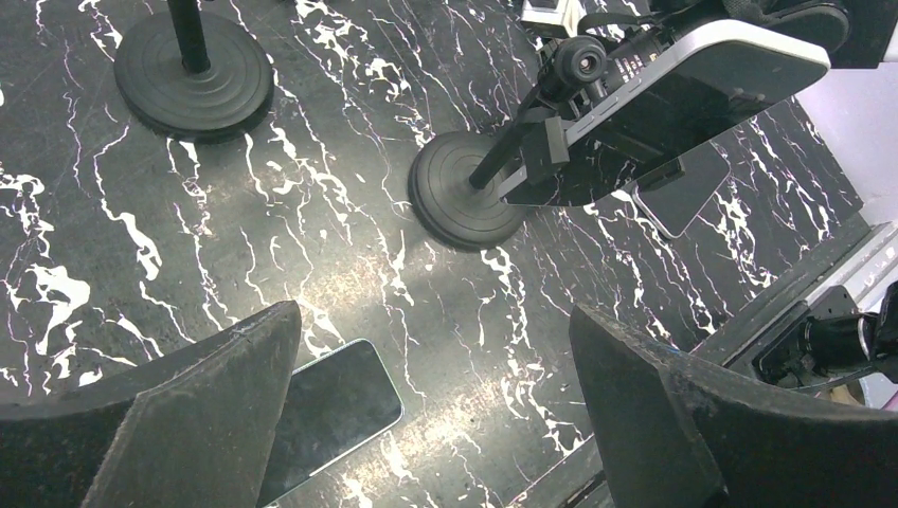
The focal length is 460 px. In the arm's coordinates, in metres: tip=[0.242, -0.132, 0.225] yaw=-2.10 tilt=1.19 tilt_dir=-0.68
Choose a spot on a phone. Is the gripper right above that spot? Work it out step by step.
Phone: at (344, 404)
Where the gripper would land: (334, 357)
Error right in the image ≈ 0.009 m
Error up in the image ≈ -0.034 m
Image right, in the arm's axes = (cos(yaw), sin(yaw)) = (cos(-2.10), sin(-2.10)) = (-0.505, -0.863)
Image up, in the arm's axes = (-sin(yaw), cos(yaw)) = (0.863, -0.505)
Move = error right * image right + error up * image up = 0.009 * (-0.505, -0.863) + (-0.034) * (0.863, -0.505) = (-0.034, 0.009) m
New position = tip + move = (0.242, -0.132) + (-0.034, 0.009) = (0.208, -0.123) m
Length of the move = sqrt((-0.034)^2 + 0.009^2) = 0.035 m
Lined up (within 0.02 m)? 0.035 >= 0.02, so no
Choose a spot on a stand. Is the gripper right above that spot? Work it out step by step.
Stand: at (195, 76)
Where the gripper would land: (334, 357)
Error right in the image ≈ -0.122 m
Error up in the image ≈ 0.204 m
Image right, in the arm's axes = (cos(yaw), sin(yaw)) = (cos(-2.10), sin(-2.10)) = (-0.505, -0.863)
Image up, in the arm's axes = (-sin(yaw), cos(yaw)) = (0.863, -0.505)
Move = error right * image right + error up * image up = -0.122 * (-0.505, -0.863) + 0.204 * (0.863, -0.505) = (0.238, 0.002) m
New position = tip + move = (0.242, -0.132) + (0.238, 0.002) = (0.480, -0.130) m
Length of the move = sqrt(0.238^2 + 0.002^2) = 0.238 m
Lined up (within 0.02 m)? 0.238 >= 0.02, so no
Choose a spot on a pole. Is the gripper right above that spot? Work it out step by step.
Pole: at (192, 26)
Where the gripper would land: (334, 357)
Error right in the image ≈ -0.120 m
Error up in the image ≈ 0.210 m
Image right, in the arm's axes = (cos(yaw), sin(yaw)) = (cos(-2.10), sin(-2.10)) = (-0.505, -0.863)
Image up, in the arm's axes = (-sin(yaw), cos(yaw)) = (0.863, -0.505)
Move = error right * image right + error up * image up = -0.120 * (-0.505, -0.863) + 0.210 * (0.863, -0.505) = (0.242, -0.002) m
New position = tip + move = (0.242, -0.132) + (0.242, -0.002) = (0.484, -0.134) m
Length of the move = sqrt(0.242^2 + (-0.002)^2) = 0.242 m
Lined up (within 0.02 m)? 0.242 >= 0.02, so no
